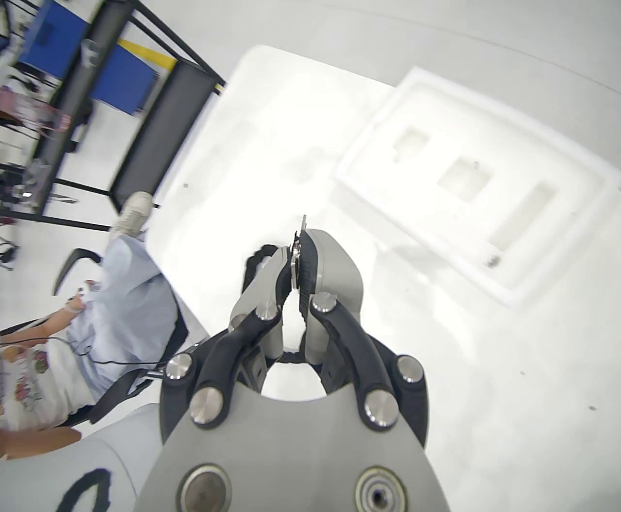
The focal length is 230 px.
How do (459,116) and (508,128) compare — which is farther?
(459,116)

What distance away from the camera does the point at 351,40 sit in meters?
1.11

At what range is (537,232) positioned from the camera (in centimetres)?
25.8

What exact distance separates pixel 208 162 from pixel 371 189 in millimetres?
416

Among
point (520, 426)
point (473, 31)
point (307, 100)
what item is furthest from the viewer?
point (473, 31)

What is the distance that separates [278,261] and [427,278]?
0.993 ft

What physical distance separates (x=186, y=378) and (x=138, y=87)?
8.329 feet

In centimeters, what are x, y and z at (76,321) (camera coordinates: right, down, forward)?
(-73.2, 24.5, 71.8)

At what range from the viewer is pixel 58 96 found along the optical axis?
0.79 meters

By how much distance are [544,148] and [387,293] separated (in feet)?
0.90

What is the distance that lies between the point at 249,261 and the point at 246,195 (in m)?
0.15

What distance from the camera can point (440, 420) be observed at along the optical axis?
309 mm

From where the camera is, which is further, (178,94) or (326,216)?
(178,94)

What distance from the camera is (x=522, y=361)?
0.28 metres

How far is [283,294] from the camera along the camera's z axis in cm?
10.4

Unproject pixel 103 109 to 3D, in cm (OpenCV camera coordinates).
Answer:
(-204.9, -143.1, 226.8)

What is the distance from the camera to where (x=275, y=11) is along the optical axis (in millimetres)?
1385

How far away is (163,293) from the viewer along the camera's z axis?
2.204 ft

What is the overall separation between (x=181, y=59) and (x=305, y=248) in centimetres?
139.4

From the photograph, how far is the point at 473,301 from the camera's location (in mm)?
308

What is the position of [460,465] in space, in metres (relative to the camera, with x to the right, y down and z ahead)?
(0.225, 0.307, 0.290)

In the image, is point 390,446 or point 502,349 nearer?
point 390,446

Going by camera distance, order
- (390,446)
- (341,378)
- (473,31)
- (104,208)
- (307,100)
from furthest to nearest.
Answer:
1. (104,208)
2. (473,31)
3. (307,100)
4. (341,378)
5. (390,446)
